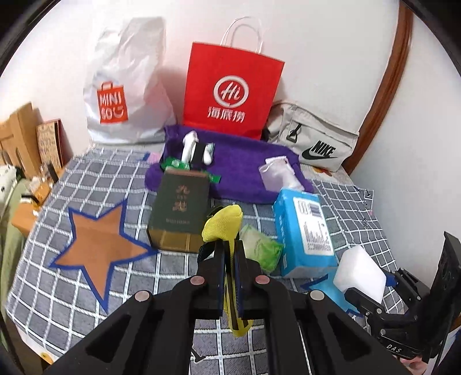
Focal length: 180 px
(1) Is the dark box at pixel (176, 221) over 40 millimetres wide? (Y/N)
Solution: Y.
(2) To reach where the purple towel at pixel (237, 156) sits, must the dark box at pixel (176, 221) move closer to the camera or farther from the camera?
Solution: Farther.
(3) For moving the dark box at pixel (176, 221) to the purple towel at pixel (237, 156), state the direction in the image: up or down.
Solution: Up.
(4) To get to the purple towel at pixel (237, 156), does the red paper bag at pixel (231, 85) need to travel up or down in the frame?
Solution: Down.
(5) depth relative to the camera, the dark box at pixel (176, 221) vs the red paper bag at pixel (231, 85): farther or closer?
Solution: Closer.
